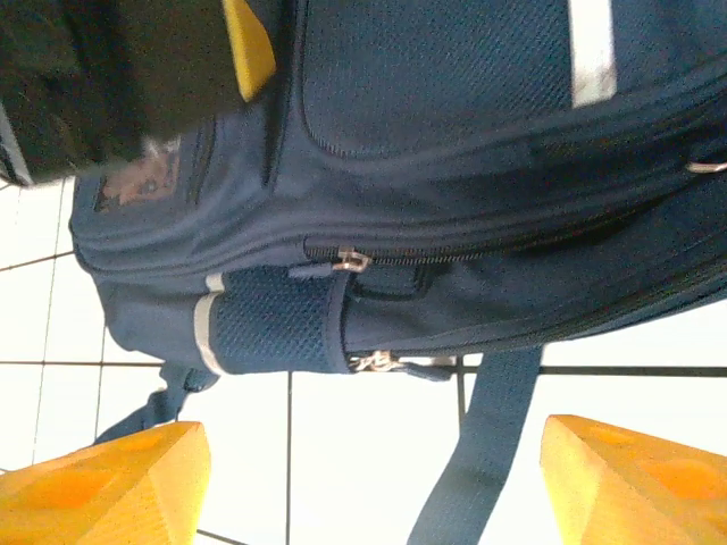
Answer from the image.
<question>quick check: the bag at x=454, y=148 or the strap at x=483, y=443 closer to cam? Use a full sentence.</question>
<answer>The nearer to the camera, of the bag at x=454, y=148 and the strap at x=483, y=443, is the bag.</answer>
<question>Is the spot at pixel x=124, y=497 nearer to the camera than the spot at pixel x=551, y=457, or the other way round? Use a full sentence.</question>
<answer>Weighing the spot at pixel x=551, y=457 against the spot at pixel x=124, y=497 for camera distance, the nearer is the spot at pixel x=124, y=497.</answer>
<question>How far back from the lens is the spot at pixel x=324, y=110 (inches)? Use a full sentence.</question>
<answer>Measured from the camera, the spot at pixel x=324, y=110 is 6.3in away.</answer>
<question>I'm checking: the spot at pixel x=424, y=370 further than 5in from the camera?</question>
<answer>yes</answer>
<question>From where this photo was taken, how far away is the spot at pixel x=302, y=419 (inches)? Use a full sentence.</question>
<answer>In this image, the depth of the spot at pixel x=302, y=419 is roughly 9.6in.</answer>
